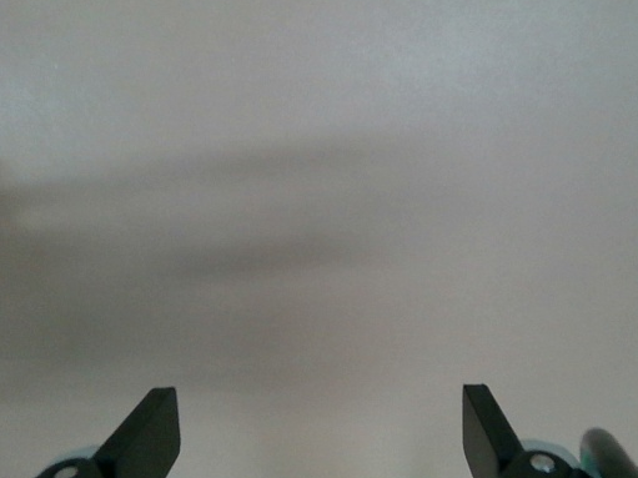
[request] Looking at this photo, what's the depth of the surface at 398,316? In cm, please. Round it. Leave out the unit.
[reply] 57
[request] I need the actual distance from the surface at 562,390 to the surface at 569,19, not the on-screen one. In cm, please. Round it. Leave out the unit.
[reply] 42
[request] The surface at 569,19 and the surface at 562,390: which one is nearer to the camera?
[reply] surface at 569,19
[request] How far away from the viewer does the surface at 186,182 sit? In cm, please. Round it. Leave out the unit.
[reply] 55
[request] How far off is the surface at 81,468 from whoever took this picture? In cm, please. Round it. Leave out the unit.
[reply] 11
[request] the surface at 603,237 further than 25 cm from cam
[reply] yes
